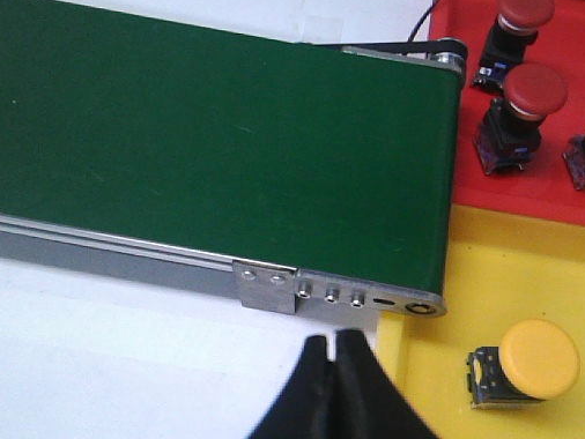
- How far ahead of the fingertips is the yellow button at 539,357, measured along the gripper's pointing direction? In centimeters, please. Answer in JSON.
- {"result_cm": 13.4}
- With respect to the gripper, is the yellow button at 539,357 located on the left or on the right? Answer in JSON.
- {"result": "right"}
